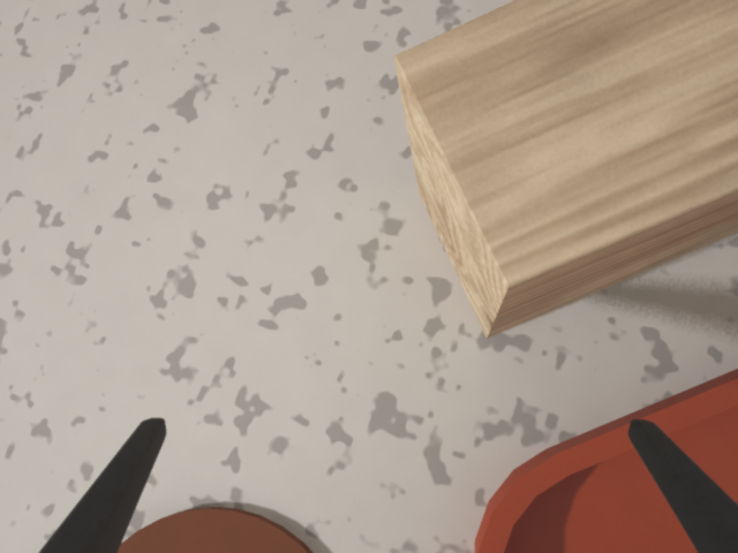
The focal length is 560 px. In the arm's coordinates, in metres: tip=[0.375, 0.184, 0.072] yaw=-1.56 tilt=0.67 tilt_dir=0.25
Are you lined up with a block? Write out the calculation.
Block: at (573, 144)
Spot straight below the gripper: (423, 418)
Gap right in the image ≈ 0.036 m
Gap up in the image ≈ 0.054 m
Image right, in the arm's axes = (cos(yaw), sin(yaw)) = (cos(-1.56), sin(-1.56)) = (0.011, -1.000)
Image up, in the arm's axes = (-sin(yaw), cos(yaw)) = (1.000, 0.011)
Move = gap right × image right + gap up × image up = 0.036 × (0.011, -1.000) + 0.054 × (1.000, 0.011) = (0.054, -0.035) m
Goal = tip + move = (0.375, 0.184) + (0.054, -0.035) = (0.429, 0.149) m
Length of the move = √(0.054² + (-0.035)²) = 0.064 m
Lined up (within 0.02 m)? 0.064 ≥ 0.02, so no
